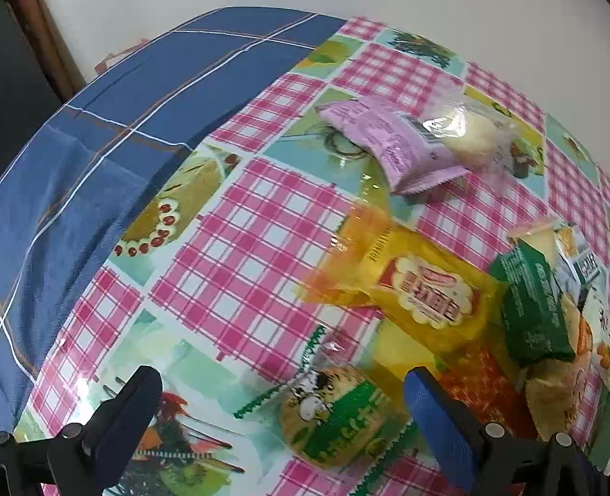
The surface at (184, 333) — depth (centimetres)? 14.8 cm
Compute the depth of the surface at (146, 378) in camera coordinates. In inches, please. 3.2 in
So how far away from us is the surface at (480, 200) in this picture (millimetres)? 205 mm
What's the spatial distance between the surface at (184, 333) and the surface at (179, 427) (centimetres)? 5.4 cm
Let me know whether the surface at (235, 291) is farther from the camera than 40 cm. nope
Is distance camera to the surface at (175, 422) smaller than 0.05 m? nope
